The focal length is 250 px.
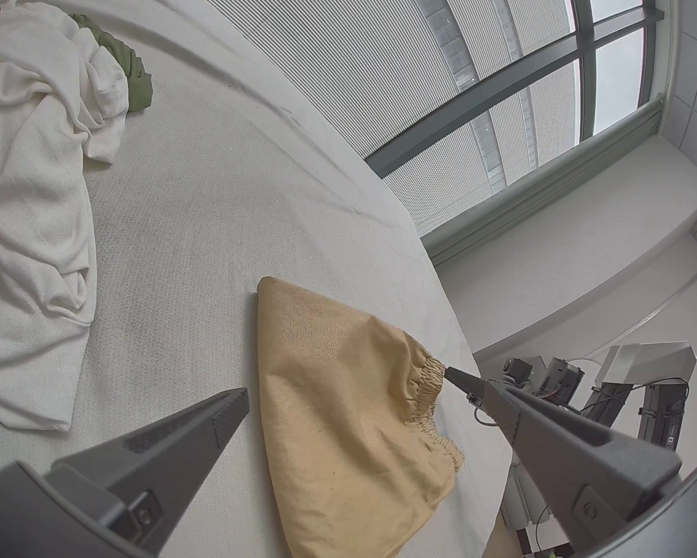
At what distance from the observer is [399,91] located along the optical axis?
104.8 centimetres

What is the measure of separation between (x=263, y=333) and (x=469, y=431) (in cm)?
54.9

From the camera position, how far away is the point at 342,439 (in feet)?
0.570

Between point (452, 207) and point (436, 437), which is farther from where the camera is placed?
point (452, 207)

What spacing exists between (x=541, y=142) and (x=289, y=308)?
6.739 ft

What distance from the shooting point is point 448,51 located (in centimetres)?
89.1

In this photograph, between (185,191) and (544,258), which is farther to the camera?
(544,258)

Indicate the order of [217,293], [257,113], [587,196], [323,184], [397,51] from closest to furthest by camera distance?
[217,293]
[257,113]
[323,184]
[397,51]
[587,196]

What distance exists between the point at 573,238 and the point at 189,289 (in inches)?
88.58

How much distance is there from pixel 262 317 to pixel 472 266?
200.1cm

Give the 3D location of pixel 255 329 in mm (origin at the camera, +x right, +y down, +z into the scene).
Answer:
(-79, 43, 210)

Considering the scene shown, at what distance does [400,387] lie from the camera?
283 mm

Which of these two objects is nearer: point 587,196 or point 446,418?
point 446,418

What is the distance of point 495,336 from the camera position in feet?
5.493

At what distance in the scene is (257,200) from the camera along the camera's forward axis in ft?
0.965

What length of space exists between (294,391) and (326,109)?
49.13 inches

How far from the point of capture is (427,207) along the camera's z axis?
5.481 feet

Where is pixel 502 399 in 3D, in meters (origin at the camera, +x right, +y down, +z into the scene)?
(0.056, 0.045, 0.080)

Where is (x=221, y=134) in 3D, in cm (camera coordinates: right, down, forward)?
(-17.0, -18.8, 28.5)

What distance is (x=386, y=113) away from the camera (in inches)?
44.66

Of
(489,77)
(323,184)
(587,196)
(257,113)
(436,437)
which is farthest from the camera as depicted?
(587,196)

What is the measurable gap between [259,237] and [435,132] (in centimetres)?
126.2

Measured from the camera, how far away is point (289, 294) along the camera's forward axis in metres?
0.219
